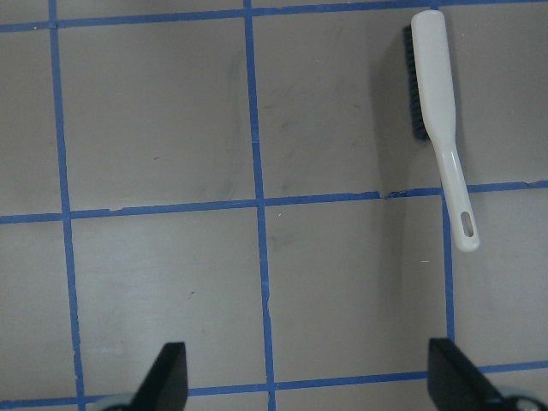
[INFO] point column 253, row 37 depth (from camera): 49.6cm
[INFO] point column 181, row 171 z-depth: 50.0cm
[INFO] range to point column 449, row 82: 45.5cm
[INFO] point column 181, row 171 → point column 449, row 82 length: 33.8cm
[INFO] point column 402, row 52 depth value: 50.2cm
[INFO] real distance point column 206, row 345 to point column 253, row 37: 39.6cm
